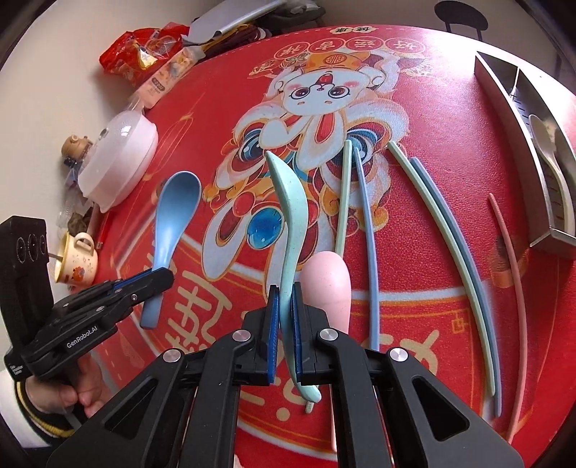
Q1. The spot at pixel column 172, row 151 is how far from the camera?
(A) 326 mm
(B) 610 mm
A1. A

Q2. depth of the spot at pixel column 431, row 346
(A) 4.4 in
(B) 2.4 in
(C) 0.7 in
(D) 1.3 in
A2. A

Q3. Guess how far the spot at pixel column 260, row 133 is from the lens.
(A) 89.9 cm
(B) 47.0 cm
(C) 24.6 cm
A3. C

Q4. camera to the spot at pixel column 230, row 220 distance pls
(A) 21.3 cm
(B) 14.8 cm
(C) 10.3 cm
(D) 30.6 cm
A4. A

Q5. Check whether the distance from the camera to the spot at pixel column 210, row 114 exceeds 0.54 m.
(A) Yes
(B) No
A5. B

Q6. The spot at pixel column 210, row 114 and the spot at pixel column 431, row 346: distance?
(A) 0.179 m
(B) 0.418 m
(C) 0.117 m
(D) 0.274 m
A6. B

